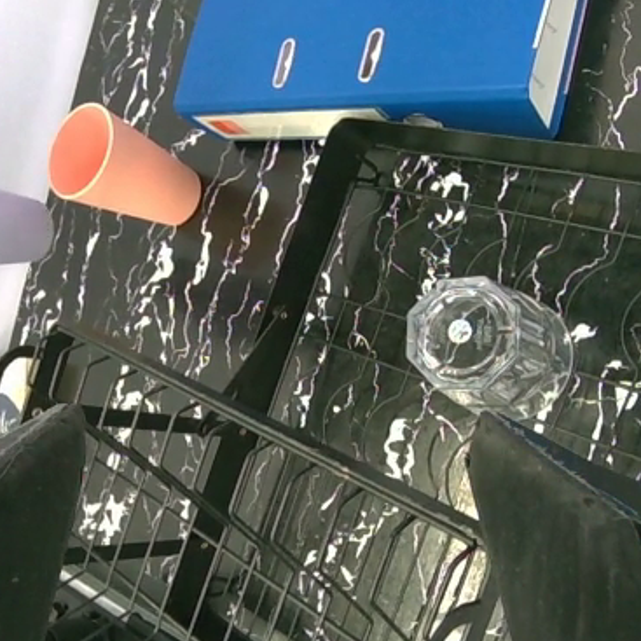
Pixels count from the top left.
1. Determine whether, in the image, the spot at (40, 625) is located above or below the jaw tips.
below
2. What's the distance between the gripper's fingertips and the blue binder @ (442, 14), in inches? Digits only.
16.1
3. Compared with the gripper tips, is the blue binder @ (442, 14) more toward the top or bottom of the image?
top
